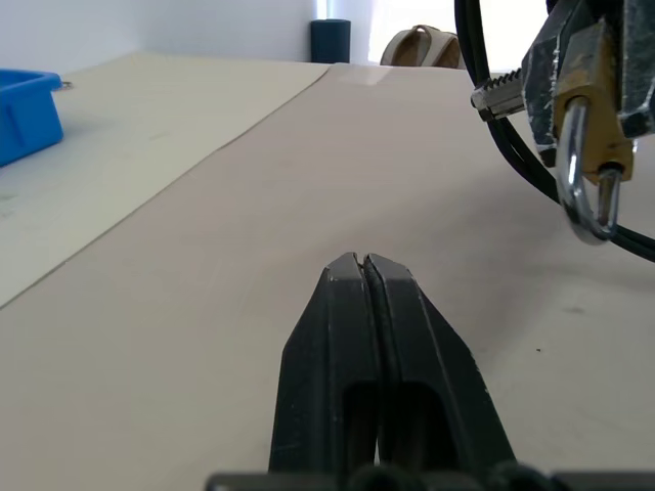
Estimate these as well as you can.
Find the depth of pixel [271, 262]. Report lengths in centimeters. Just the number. 21.3
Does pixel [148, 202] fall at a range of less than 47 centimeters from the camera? yes
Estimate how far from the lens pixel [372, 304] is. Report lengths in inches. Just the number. 2.9
